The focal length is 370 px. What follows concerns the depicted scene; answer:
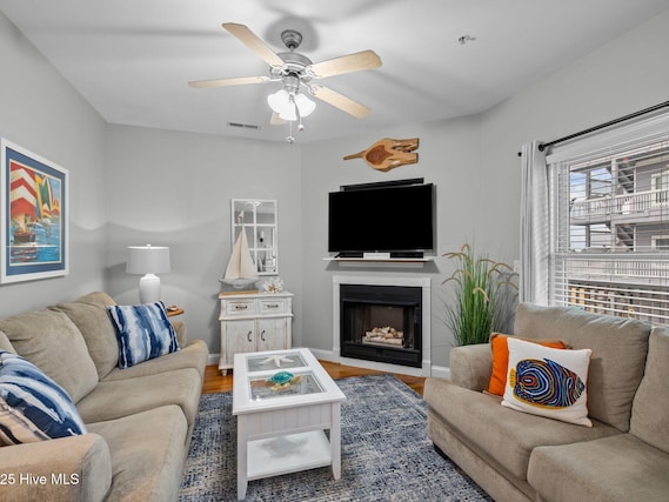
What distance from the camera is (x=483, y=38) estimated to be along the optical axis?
7.55 feet

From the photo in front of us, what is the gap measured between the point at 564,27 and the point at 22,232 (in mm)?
3514

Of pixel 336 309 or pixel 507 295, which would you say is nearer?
pixel 507 295

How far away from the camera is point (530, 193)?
9.23 feet

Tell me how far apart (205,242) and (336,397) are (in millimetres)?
2800

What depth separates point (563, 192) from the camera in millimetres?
2746

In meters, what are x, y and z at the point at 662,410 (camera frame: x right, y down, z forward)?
(1.39, 0.68, 1.53)

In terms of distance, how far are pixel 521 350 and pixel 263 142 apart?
11.7 feet

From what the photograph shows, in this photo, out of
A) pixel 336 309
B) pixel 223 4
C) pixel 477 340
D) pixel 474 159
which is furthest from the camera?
pixel 336 309

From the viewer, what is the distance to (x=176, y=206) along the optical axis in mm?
4161

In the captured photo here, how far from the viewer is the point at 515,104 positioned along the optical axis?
3118 millimetres

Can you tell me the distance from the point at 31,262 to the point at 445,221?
335 cm

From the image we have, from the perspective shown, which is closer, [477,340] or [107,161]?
[477,340]

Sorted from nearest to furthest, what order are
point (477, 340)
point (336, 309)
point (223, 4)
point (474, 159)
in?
point (223, 4)
point (477, 340)
point (474, 159)
point (336, 309)

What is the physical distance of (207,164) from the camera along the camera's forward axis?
14.0ft

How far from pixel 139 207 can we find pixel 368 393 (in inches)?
119

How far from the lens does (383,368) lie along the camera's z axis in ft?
13.2

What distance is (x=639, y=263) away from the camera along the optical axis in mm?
2200

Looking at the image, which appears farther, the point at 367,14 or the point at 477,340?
the point at 477,340

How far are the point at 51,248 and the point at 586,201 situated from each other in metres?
3.79

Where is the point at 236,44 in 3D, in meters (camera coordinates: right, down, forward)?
(-0.62, -1.33, 2.41)

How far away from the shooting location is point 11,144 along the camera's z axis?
2.20m

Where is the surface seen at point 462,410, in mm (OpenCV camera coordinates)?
(680, 846, 1948)
